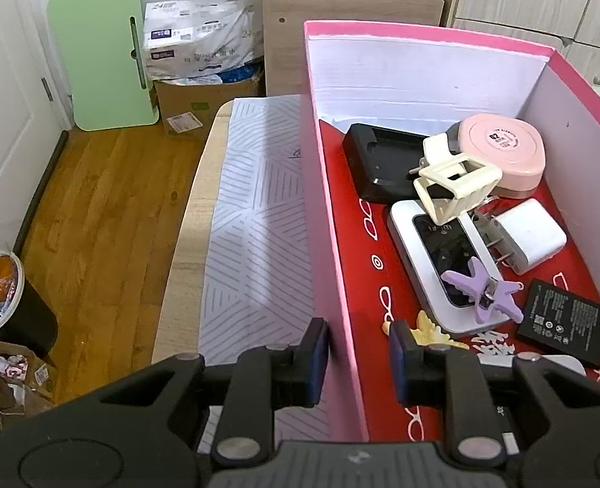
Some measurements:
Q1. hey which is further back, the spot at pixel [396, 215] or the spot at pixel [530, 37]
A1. It would be the spot at pixel [530, 37].

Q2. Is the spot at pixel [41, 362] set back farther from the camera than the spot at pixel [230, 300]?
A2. yes

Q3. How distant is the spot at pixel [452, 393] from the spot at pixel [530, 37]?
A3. The distance is about 115.0 cm.

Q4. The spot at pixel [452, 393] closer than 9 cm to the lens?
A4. yes

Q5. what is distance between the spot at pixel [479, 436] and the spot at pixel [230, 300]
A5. Roughly 20.6 cm.

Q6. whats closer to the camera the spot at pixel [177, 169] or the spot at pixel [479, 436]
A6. The closer one is the spot at pixel [479, 436].

